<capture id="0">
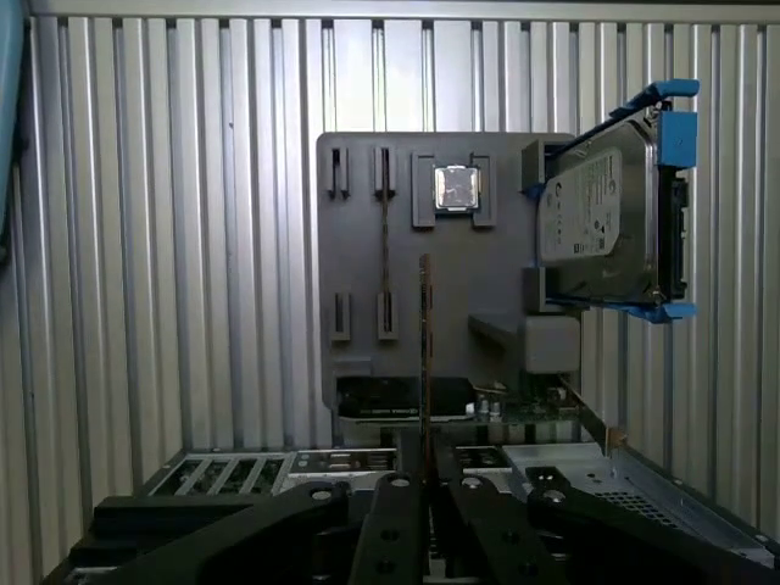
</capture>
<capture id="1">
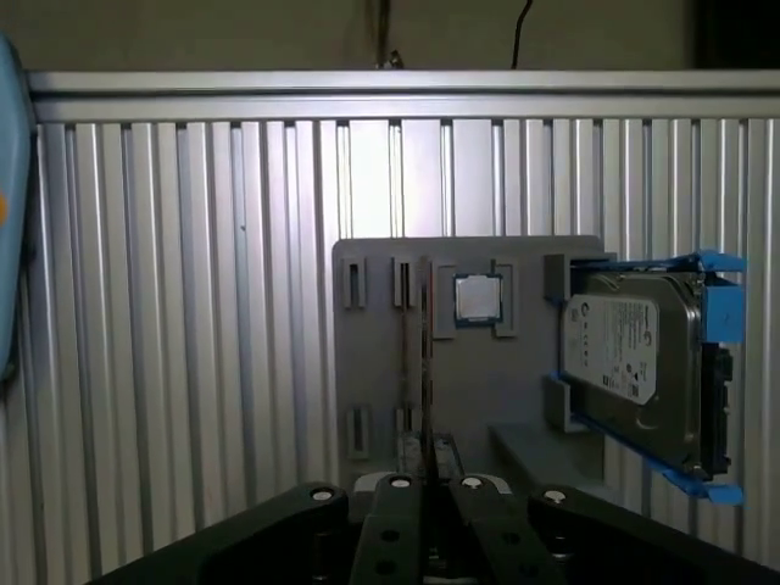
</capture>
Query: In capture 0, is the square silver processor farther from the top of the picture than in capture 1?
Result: no
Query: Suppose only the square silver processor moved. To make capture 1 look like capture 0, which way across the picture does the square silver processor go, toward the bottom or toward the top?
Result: toward the top
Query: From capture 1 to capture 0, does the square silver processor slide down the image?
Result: no
